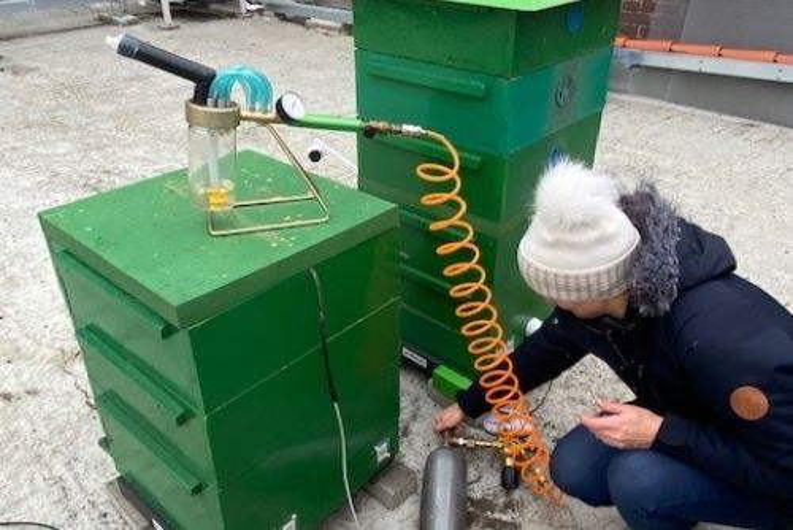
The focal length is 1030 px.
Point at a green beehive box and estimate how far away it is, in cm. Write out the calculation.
Position in the image: (482, 99)
Edge pixels: (359, 96), (603, 102)
Size in the image = sqrt((603 - 359)^2 + (102 - 96)^2) = 244 px
True size: about 56.9 cm
Depth = focal length * true size / size in the image = 1030 * 56.9 / 244 = 240.2 cm
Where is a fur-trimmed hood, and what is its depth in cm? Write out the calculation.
Position in the image: (670, 253)
Edge pixels: (644, 183), (682, 291)
Size in the image = sqrt((682 - 644)^2 + (291 - 183)^2) = 114 px
True size: about 21.2 cm
Depth = focal length * true size / size in the image = 1030 * 21.2 / 114 = 191.5 cm
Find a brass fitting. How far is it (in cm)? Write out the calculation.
Position in the image: (211, 116)
Edge pixels: (184, 113), (240, 118)
Size in the image = sqrt((240 - 184)^2 + (118 - 113)^2) = 56 px
True size: about 10.5 cm
Depth = focal length * true size / size in the image = 1030 * 10.5 / 56 = 193.1 cm
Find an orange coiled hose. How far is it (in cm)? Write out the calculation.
Position in the image: (486, 330)
Edge pixels: (425, 134), (543, 495)
Size in the image = sqrt((543 - 425)^2 + (495 - 134)^2) = 380 px
True size: about 91.4 cm
Depth = focal length * true size / size in the image = 1030 * 91.4 / 380 = 247.7 cm
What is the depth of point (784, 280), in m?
3.357
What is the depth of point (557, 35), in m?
2.338
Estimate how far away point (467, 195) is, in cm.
244.9
